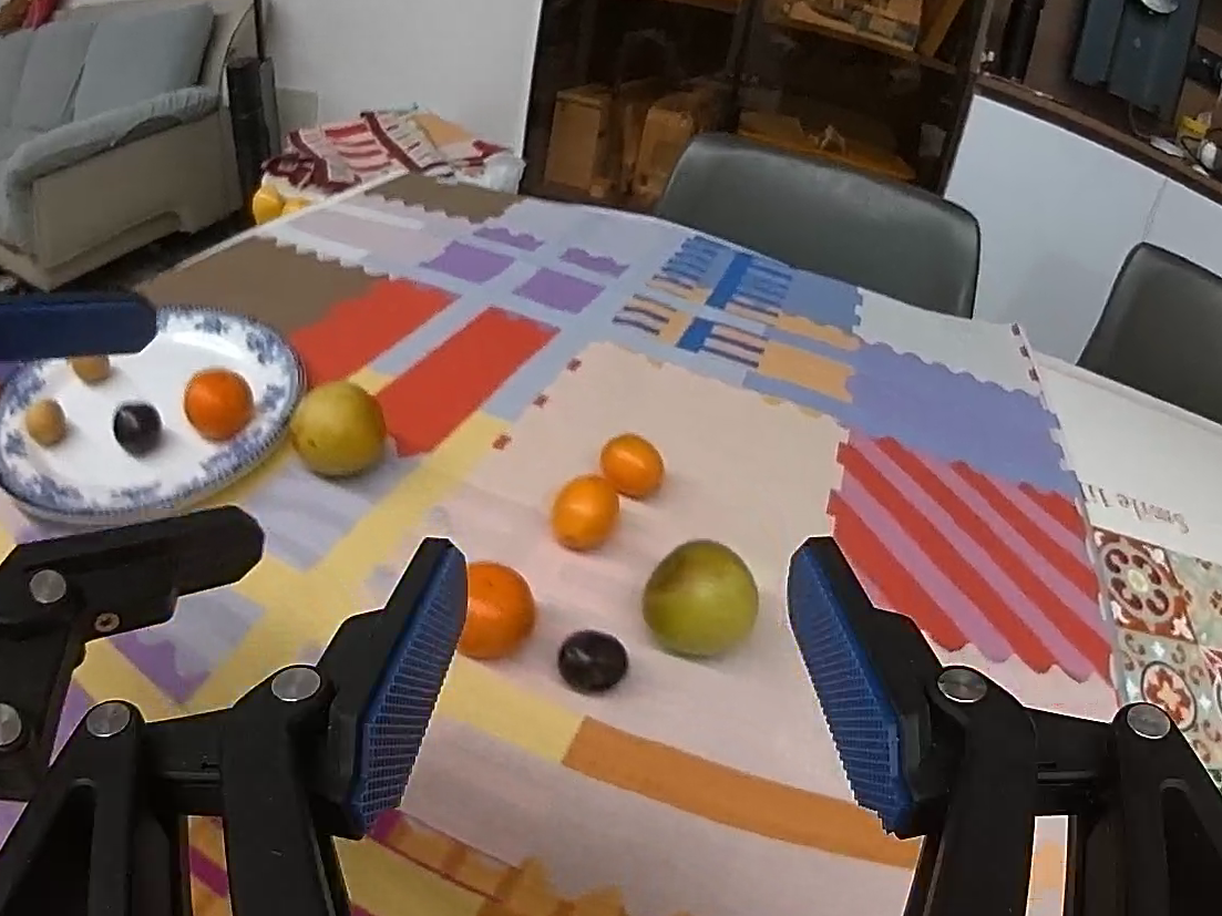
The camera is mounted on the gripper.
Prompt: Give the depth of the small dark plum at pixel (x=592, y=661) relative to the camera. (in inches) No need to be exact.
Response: Approx. 10 in

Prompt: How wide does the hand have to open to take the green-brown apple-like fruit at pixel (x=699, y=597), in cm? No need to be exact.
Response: Approx. 5 cm

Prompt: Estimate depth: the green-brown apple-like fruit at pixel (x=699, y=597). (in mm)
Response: Approx. 256 mm

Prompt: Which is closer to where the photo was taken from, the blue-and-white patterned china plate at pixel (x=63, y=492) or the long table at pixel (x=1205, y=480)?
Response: The blue-and-white patterned china plate

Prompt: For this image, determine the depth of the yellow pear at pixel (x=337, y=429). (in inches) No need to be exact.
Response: Approx. 12 in

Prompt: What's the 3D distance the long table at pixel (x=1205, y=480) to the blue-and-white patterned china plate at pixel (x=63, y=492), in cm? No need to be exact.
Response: Approx. 85 cm

